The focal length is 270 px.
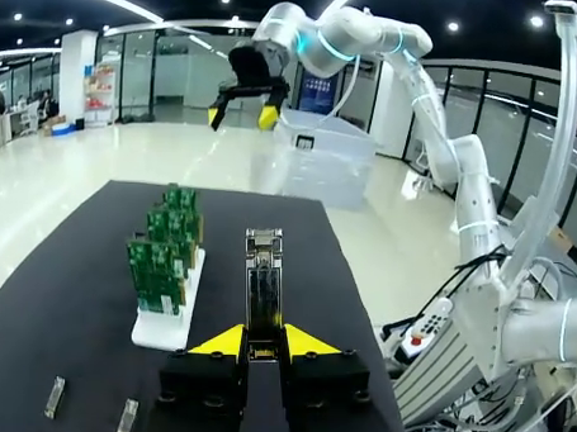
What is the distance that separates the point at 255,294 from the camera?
0.118 m

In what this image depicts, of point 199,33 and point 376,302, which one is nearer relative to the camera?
point 376,302

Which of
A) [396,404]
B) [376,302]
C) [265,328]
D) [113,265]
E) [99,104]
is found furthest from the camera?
[99,104]

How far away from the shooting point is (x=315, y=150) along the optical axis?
237.9 centimetres

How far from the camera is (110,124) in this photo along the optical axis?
4.534 m

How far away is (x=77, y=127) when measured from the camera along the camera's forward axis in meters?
4.091

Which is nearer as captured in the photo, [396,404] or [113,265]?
[396,404]

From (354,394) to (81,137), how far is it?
5.941 m

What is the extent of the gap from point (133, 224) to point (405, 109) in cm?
585.1

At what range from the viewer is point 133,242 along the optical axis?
26.2cm

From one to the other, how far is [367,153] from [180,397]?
8.462ft

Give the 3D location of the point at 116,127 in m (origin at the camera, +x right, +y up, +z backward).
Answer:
(-3.717, 1.997, -4.718)

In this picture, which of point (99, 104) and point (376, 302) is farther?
point (99, 104)

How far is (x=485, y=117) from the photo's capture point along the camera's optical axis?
11.073 ft

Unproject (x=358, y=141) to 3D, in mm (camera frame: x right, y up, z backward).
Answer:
(656, 701, -2378)

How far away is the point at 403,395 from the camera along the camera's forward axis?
2.100ft

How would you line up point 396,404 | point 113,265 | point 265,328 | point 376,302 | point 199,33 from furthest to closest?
point 199,33 → point 376,302 → point 113,265 → point 396,404 → point 265,328

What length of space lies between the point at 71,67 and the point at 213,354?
6.432m

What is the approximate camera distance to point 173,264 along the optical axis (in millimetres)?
281

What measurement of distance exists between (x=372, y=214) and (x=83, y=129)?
585.8cm

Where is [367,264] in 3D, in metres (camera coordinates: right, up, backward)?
(0.585, -0.352, -1.899)

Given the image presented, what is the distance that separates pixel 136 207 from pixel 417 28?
94.3 cm

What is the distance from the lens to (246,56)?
38.6cm
